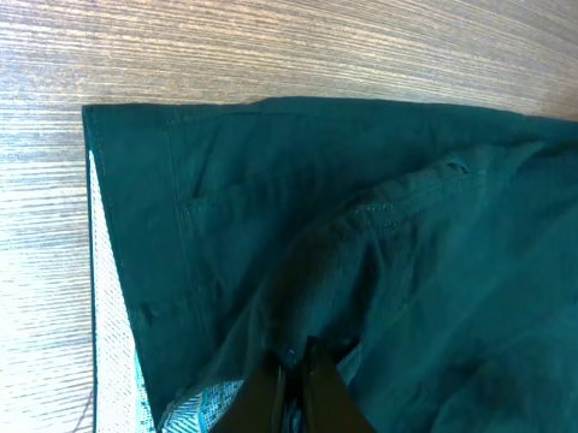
Q1. Less than 20 centimeters from the camera: is that where the surface at (538, 92) is? (Y/N)
A1. N

Q2. Between the surface at (466, 356) and the surface at (52, 195), which is nearer the lens?
A2. the surface at (52, 195)

Q3. What's nearer the camera in this picture, the surface at (538, 279) or the surface at (195, 59)?
A3. the surface at (195, 59)

Q4. Checking: how far is the surface at (136, 66) from my camera right now? Answer in centimeters. Round it.
A4. approximately 21 centimeters

Q5. what is distance between the surface at (538, 279) and the surface at (136, 66)
Answer in centimeters. Round it.
A5. approximately 36 centimeters

